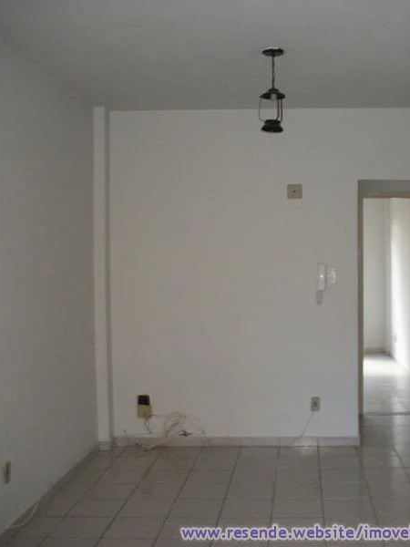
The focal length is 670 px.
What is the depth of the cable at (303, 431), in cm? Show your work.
Opposite edges: (315, 411), (296, 446)
True size ~ 32.1 cm
Size in pixels = sqrt((315 - 296)**2 + (446 - 411)**2) = 40 px
Distance from the camera = focal length * true size / size in pixels = 670 * 32.1 / 40 = 537.7 cm
